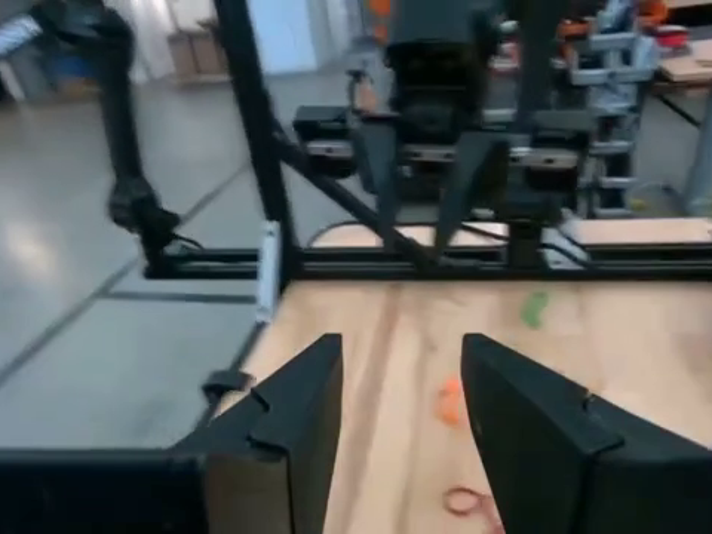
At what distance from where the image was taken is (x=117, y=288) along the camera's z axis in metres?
2.491

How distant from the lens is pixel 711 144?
2.262 m

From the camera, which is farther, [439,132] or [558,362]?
[558,362]

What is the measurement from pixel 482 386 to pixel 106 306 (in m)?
2.587

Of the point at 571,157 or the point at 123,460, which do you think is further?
the point at 571,157

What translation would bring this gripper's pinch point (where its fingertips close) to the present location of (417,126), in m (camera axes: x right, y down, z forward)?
(0.027, -0.103, 0.178)

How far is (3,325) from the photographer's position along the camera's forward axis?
7.578 feet

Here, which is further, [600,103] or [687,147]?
[687,147]

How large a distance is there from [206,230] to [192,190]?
746 mm

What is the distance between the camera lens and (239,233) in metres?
2.775

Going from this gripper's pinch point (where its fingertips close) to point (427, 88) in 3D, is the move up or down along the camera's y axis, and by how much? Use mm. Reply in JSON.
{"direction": "up", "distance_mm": 122}

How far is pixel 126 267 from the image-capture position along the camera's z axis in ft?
8.770

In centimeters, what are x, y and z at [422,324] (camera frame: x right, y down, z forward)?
(8.8, 7.7, 64.4)

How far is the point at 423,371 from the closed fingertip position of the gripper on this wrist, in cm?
47.4

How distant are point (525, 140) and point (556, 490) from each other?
253 millimetres

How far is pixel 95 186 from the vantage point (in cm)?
397.1

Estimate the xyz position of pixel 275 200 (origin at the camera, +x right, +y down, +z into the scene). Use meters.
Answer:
(-0.119, -0.097, 0.705)

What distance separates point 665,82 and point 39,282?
3192 mm

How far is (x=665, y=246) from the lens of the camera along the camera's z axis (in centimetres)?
68.2

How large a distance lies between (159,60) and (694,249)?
6.057 m

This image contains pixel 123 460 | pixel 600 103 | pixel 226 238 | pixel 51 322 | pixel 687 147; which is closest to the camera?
pixel 123 460

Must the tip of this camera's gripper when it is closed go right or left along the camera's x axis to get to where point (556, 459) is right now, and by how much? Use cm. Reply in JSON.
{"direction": "right", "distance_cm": 1.7}

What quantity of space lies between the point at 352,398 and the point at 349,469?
9.3cm

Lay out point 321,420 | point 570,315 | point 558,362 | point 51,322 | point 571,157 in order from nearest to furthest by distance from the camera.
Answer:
point 321,420, point 571,157, point 558,362, point 570,315, point 51,322

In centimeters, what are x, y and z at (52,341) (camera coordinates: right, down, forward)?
(-137.1, 33.8, 213.9)

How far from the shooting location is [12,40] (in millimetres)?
570

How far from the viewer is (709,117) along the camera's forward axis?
221.2 cm
